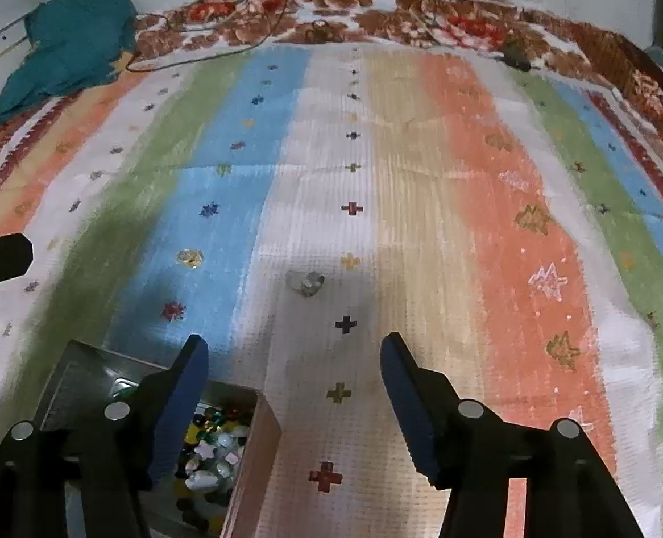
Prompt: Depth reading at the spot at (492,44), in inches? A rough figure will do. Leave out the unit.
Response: 24

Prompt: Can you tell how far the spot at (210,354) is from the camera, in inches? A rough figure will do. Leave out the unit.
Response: 10

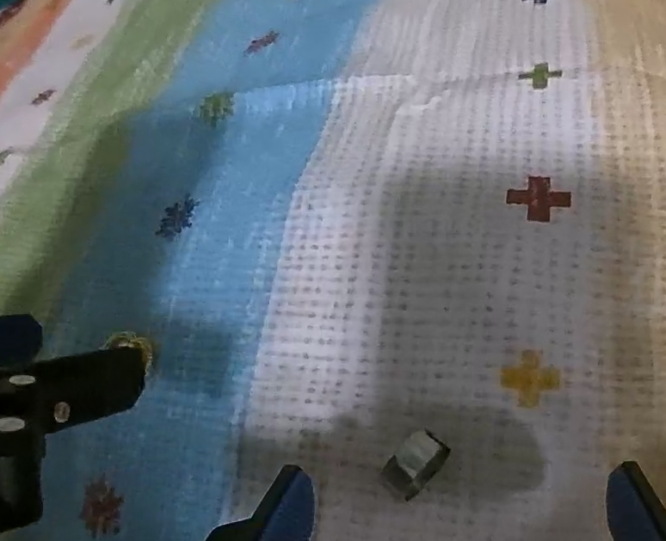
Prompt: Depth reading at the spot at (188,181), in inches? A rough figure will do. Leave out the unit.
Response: 9

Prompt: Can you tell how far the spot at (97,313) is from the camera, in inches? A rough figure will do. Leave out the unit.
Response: 8

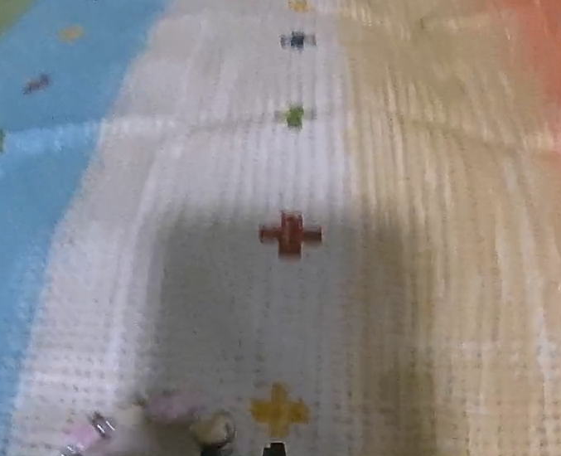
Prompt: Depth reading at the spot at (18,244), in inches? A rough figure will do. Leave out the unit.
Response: 7

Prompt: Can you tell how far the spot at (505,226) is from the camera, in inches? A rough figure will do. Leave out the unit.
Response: 7

